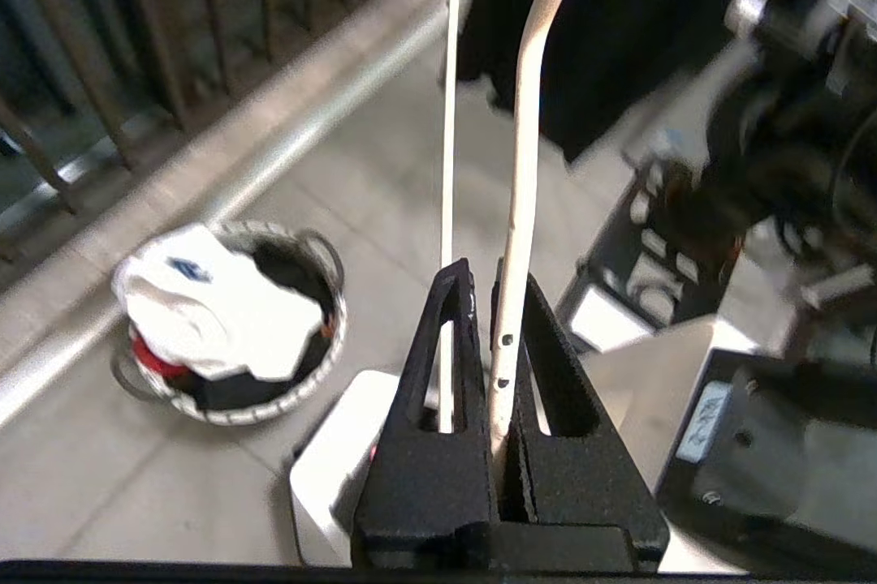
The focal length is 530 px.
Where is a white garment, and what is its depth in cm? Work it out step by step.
Location: (223, 316)
Endpoints: (130, 257), (296, 369)
Apparent size = sqrt((296 - 130)^2 + (369 - 257)^2) = 200 px
Actual size: about 31.4 cm
Distance from the camera = focal length * actual size / apparent size = 530 * 31.4 / 200 = 83.2 cm
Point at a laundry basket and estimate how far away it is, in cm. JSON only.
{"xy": [256, 414], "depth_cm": 89.9}
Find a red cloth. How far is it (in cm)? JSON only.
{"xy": [150, 362], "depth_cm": 87.2}
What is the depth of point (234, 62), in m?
1.055
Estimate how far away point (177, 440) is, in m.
1.134
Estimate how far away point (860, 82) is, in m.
0.371
